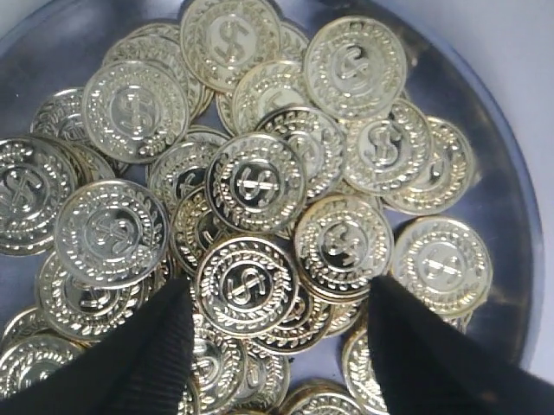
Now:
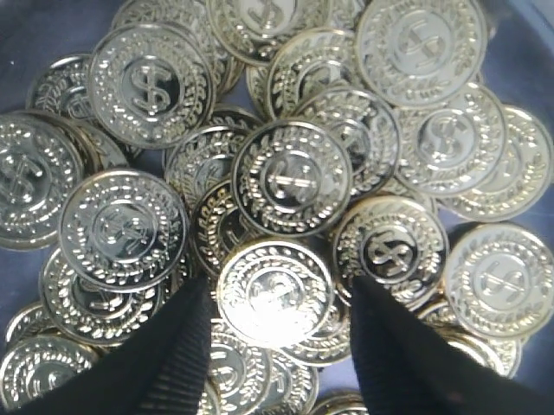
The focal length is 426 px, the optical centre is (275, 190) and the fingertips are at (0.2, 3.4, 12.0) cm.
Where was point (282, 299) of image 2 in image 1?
[252, 290]
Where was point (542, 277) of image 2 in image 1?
[475, 261]
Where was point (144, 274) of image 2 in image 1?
[129, 271]
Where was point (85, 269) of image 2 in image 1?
[77, 268]
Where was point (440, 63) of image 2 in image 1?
[371, 84]
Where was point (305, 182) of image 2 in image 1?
[269, 185]
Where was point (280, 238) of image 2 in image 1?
[249, 234]
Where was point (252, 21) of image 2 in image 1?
[218, 56]
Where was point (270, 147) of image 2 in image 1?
[237, 156]
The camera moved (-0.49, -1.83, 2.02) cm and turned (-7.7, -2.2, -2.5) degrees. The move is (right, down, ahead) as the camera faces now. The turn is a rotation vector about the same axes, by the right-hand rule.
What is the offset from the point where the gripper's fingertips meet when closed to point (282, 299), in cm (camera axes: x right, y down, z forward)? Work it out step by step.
Same point in image 1: (252, 290)
Lens distortion: small
With the camera's turn undone = (252, 290) rotated by (7.7, 2.2, 2.5) degrees = (266, 230)
Disparity in y = 230 - 299 = -69 px
Pixels from centre = 230 - 190 = 40 px
Depth = (focal length · move down - pixels from centre · move ahead) / disparity = (426 · (-1.83) - 40 · 2.02) / (-69) = (-779.58 - 80.8) / (-69) = -860.38 / (-69) = 12.5 cm
Right of the camera = (x - centre x) · depth / focal length = (282 - 275) · 12.5 / 426 = 0.2 cm
Down from the camera = (y - centre y) · depth / focal length = (299 - 190) · 12.5 / 426 = 3.2 cm
Offset = (right, down, depth) - fingertips = (0.2, 3.2, 12.5) - (0.2, 3.4, 12.0) = (0.0, -0.2, 0.5) cm
Would closing now pinch that exact spot? maybe
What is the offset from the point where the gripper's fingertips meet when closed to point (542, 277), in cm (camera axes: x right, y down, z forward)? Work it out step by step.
Same point in image 1: (475, 261)
Lens distortion: small
With the camera's turn undone = (475, 261) rotated by (7.7, 2.2, 2.5) degrees = (490, 213)
Disparity in y = 213 - 277 = -64 px
Pixels from centre = 213 - 190 = 23 px
Depth = (focal length · move down - pixels from centre · move ahead) / disparity = (426 · (-1.83) - 23 · 2.02) / (-64) = (-779.58 - 46.46) / (-64) = -826.04 / (-64) = 12.9 cm
Right of the camera = (x - centre x) · depth / focal length = (542 - 275) · 12.9 / 426 = 8.1 cm
Down from the camera = (y - centre y) · depth / focal length = (277 - 190) · 12.9 / 426 = 2.6 cm
Offset = (right, down, depth) - fingertips = (8.1, 2.6, 12.9) - (0.2, 3.4, 12.0) = (7.9, -0.8, 0.9) cm
Would closing now pinch that exact spot? no
